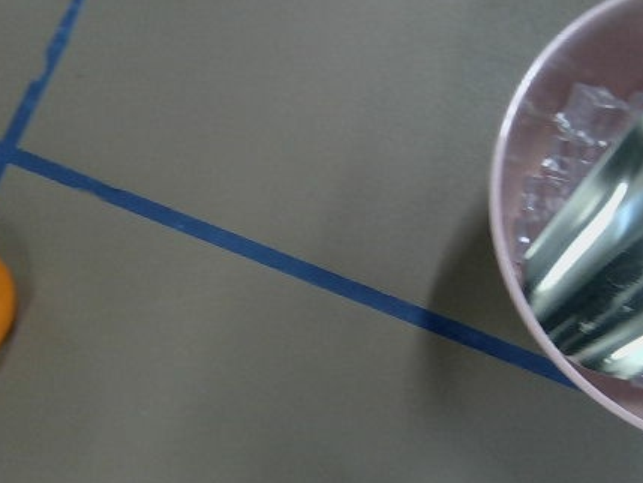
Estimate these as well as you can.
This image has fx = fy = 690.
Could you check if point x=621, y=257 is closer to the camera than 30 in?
Yes
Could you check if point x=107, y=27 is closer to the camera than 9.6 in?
No
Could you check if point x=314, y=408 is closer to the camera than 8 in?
No
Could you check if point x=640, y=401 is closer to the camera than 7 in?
No
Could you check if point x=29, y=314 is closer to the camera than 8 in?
No
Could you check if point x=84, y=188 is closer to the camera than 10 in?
No
